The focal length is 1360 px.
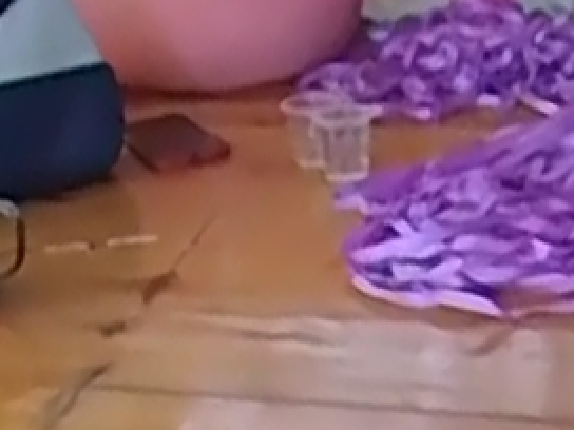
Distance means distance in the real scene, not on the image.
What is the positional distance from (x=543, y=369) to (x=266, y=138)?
0.553 meters

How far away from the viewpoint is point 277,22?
1.575 metres

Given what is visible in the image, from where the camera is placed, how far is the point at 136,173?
1245 mm

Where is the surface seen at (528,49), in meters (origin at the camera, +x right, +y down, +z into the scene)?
(0.247, -0.170, 1.377)

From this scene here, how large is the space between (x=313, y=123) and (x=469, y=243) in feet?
1.081

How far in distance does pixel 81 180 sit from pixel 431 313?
0.483m

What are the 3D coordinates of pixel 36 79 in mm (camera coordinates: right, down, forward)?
(-203, -111, 1135)

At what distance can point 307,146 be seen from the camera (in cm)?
117.2

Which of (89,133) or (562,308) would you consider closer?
(562,308)

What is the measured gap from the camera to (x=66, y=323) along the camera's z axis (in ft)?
2.956

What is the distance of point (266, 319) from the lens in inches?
33.87

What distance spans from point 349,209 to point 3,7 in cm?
33.8

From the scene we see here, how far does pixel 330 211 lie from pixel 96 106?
10.86 inches

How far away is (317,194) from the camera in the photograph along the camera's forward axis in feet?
3.649

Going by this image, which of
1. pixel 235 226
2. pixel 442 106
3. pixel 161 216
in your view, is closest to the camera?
pixel 235 226

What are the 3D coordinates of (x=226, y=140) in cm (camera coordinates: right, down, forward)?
(-5.4, -6.8, 124.8)

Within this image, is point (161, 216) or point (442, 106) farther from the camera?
point (442, 106)

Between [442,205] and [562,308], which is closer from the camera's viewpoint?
[562,308]

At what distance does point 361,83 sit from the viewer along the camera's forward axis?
56.25 inches

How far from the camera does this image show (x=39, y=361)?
2.786 ft

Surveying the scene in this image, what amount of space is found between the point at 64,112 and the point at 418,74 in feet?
1.278

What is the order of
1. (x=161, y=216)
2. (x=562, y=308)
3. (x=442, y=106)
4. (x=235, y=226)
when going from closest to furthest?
(x=562, y=308) → (x=235, y=226) → (x=161, y=216) → (x=442, y=106)

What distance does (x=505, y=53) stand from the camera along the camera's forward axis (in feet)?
4.500
